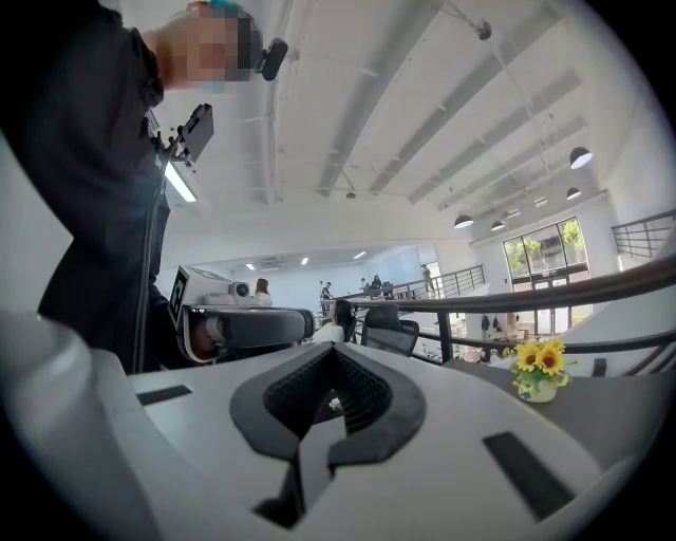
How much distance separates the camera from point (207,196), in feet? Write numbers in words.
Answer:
Eight feet.
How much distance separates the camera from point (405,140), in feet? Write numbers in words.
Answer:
Eight feet.
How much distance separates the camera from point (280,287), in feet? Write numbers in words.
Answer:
Nineteen feet.
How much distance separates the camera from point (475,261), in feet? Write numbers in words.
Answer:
Eighteen feet.
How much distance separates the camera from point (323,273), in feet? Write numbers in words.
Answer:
Twenty-one feet.
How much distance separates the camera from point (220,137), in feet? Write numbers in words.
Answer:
Five feet.
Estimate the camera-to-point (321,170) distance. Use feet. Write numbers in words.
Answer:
Ten feet.
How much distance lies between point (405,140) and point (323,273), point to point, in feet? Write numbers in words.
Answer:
Sixteen feet.
